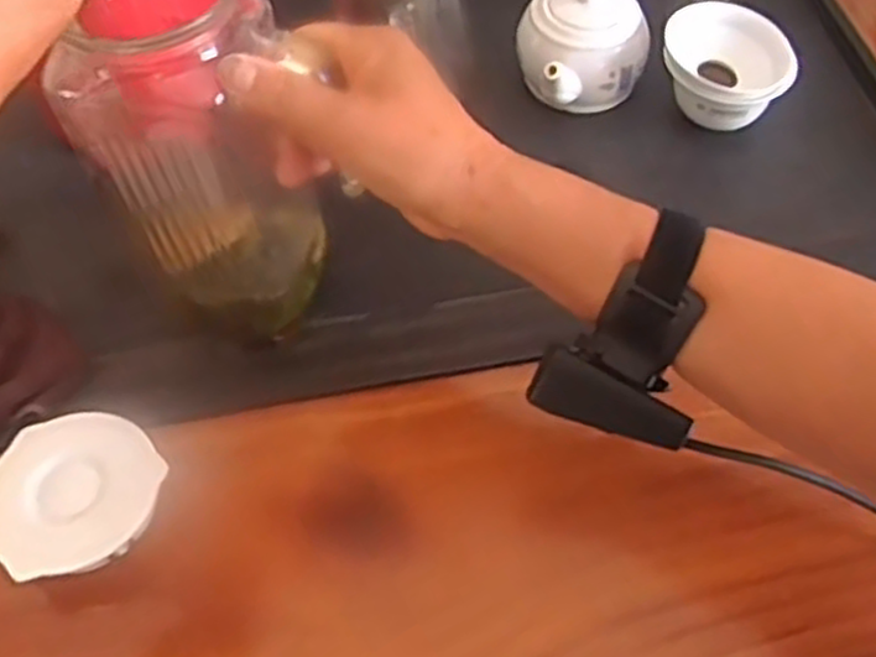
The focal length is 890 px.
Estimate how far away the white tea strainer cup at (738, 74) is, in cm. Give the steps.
Endpoints: (665, 66), (798, 66)
True size ≈ 8.2 cm
Size in the image = 798 − 665 = 133 px
Distance = focal length × true size ÷ size in the image = 890 × 8.2 ÷ 133 = 54.9 cm
